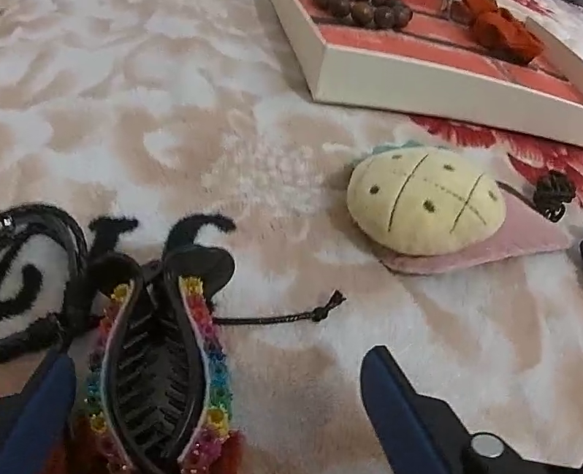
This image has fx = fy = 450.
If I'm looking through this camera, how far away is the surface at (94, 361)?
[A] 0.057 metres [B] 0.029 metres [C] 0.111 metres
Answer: C
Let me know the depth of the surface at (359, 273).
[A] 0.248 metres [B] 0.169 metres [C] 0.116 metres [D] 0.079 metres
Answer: B
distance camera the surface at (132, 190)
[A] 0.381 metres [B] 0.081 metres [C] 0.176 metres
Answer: C
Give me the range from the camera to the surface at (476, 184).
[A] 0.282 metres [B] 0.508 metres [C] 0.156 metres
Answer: C
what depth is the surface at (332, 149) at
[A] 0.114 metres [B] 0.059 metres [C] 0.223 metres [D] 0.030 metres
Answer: C
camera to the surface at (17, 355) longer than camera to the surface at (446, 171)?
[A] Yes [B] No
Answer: B
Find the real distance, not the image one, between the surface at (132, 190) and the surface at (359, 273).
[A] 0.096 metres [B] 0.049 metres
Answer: A
